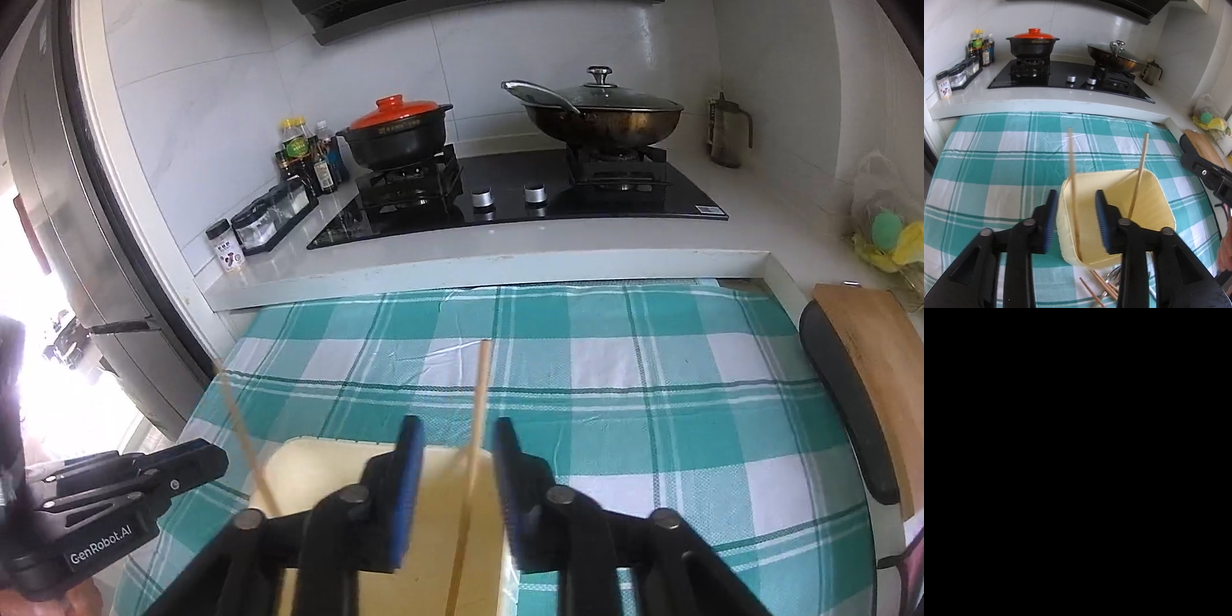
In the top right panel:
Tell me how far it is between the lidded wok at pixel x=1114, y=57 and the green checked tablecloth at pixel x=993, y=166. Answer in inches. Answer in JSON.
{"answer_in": 24}
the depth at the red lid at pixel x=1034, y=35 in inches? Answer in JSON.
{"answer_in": 18}
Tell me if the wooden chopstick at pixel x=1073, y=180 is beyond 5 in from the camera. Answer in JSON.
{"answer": true}
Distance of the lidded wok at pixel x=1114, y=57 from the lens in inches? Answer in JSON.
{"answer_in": 20}
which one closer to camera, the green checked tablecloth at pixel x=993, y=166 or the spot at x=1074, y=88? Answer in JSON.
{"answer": "green checked tablecloth at pixel x=993, y=166"}
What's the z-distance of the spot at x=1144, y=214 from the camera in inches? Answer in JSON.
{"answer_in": 9}
